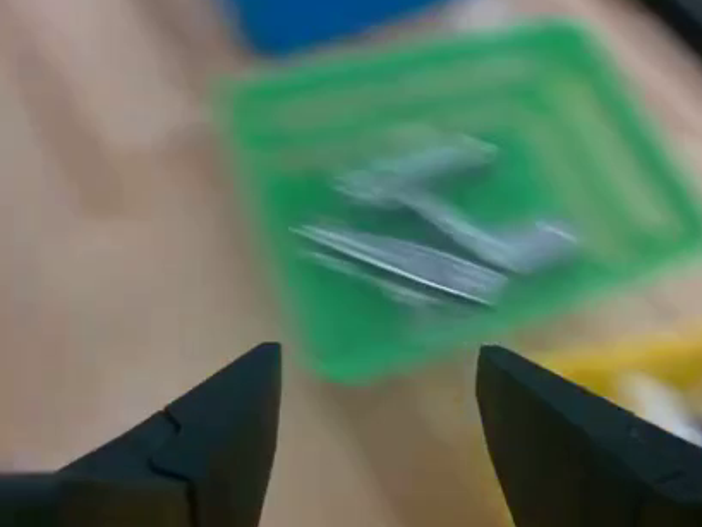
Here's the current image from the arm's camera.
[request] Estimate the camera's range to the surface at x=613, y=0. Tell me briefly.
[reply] Depth: 323 millimeters.
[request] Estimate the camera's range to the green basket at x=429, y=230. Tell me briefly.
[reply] Depth: 226 millimeters.
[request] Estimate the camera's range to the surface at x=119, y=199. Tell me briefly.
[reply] Depth: 233 millimeters.
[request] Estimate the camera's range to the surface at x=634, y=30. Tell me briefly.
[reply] Depth: 315 millimeters.
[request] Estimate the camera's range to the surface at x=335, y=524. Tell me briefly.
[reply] Depth: 194 millimeters.
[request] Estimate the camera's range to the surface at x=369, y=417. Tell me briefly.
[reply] Depth: 210 millimeters.
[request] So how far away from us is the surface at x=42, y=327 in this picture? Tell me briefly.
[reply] I'd estimate 207 millimeters.
